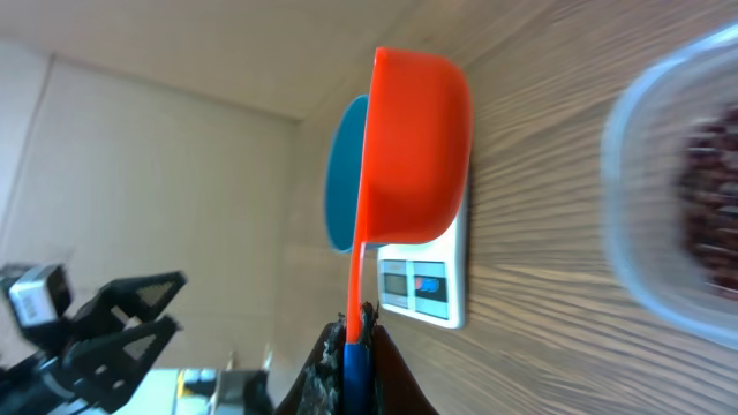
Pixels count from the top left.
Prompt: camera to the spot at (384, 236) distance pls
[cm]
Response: Approximately 10.5 centimetres.

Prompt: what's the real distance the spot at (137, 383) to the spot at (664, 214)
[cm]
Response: ~40.6 centimetres

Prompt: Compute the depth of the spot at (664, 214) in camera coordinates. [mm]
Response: About 170 millimetres.

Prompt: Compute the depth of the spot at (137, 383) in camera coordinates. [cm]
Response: The spot at (137, 383) sits about 32.9 centimetres away.

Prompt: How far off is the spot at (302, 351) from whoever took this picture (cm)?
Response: Approximately 79.5 centimetres.

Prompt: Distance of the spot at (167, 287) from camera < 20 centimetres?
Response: Nope

